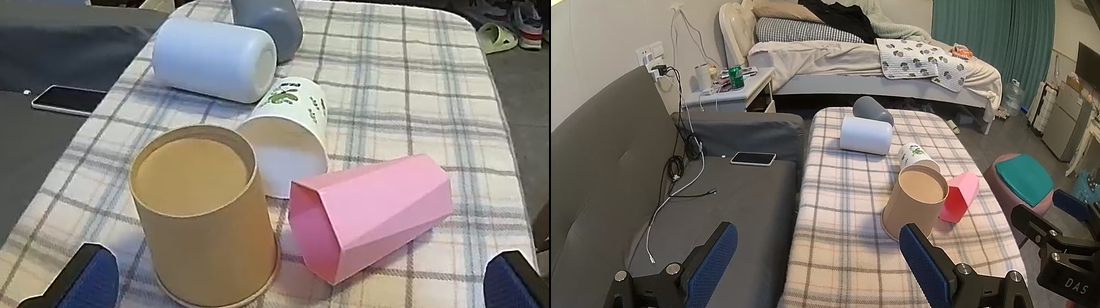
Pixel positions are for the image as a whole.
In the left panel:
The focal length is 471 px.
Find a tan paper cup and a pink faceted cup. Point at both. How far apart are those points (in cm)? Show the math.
Tan paper cup: pixel (204, 216), depth: about 22.8 cm
Pink faceted cup: pixel (366, 216), depth: about 26.4 cm
Offset in the image plane: about 8.6 cm
Depth offset = 26.4 - 22.8 = 3.6 cm
Total distance = sqrt(offset in the image plane^2 + depth offset^2) = sqrt(8.6^2 + 3.6^2) = 9.3 cm
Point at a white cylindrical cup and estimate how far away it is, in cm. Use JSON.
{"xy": [214, 60], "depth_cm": 40.9}
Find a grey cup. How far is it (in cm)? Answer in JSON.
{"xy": [268, 15], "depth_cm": 46.0}
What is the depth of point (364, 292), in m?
0.283
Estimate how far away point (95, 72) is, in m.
0.773
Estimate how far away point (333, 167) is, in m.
0.373
